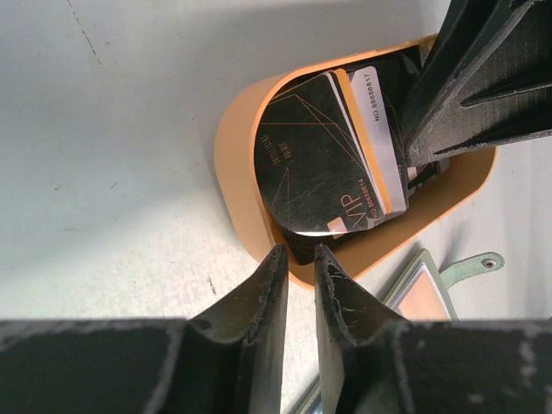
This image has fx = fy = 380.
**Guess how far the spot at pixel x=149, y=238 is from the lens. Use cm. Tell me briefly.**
The z-distance from the camera to the spot at pixel x=149, y=238 is 17.0 centimeters.

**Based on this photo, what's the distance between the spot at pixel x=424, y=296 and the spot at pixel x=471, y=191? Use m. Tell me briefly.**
The spot at pixel x=424, y=296 and the spot at pixel x=471, y=191 are 0.091 meters apart.

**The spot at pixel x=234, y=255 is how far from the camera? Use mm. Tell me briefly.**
The spot at pixel x=234, y=255 appears at a camera distance of 194 millimeters.

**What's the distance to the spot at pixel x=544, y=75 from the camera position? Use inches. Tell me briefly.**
In this image, the depth of the spot at pixel x=544, y=75 is roughly 6.3 inches.

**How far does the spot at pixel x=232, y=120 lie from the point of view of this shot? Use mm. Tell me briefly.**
From the viewpoint of this photo, the spot at pixel x=232, y=120 is 162 millimeters away.

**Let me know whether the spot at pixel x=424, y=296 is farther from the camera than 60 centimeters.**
No

